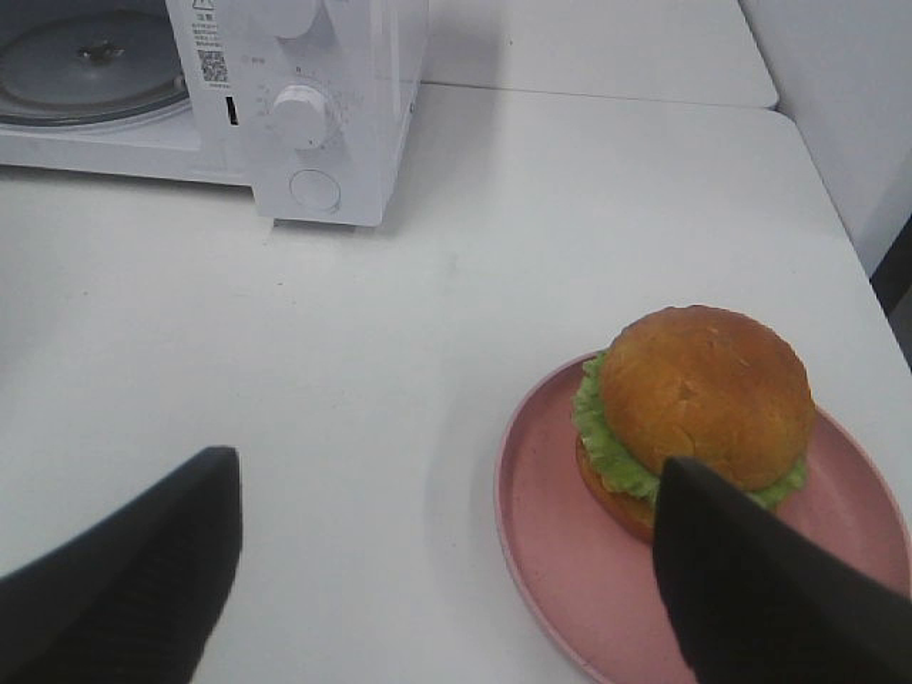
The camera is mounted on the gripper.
**Please report the left/right offset of the burger from the gripper. I need it in inches. Roughly is fine. Digits only. Use signs: + is right.**
4

**By how much should the gripper move forward to bring its tips level with the microwave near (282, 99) in inches? Roughly is fine. Digits only.**
14

**Gripper fingertips — closer to the pink plate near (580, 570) or the small round button near (315, 191)?**
pink plate

**How far is the burger beyond where the jaws currently end, along the gripper axis in inches? Roughly is fine. Digits only.**
7

